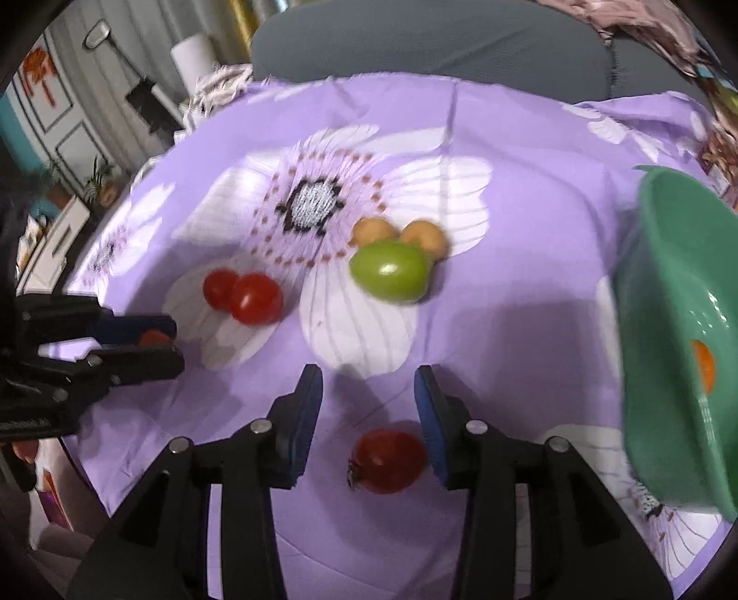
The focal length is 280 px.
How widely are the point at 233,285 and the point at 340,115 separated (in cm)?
23.5

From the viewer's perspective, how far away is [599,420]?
0.251 feet

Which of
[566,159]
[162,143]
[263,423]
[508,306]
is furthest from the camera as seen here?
[162,143]

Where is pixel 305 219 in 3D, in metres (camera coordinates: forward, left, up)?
(0.190, 0.045, 0.058)

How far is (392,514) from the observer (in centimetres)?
9.4

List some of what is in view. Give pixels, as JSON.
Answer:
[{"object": "green bowl", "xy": [669, 323]}, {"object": "orange fruit", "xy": [704, 369]}]

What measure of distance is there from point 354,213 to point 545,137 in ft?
0.758

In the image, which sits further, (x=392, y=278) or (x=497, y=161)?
(x=497, y=161)

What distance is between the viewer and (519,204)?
149 millimetres

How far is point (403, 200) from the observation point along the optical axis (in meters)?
0.176

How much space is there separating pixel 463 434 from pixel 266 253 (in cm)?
16.8

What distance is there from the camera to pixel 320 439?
120 mm

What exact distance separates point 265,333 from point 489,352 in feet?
0.397

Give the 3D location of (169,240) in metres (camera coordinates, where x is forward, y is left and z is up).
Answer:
(0.181, 0.160, 0.049)

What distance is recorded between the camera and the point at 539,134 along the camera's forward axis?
224mm

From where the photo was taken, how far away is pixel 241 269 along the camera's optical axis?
184 millimetres

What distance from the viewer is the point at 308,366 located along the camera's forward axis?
0.114 m

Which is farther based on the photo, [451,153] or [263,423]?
[451,153]
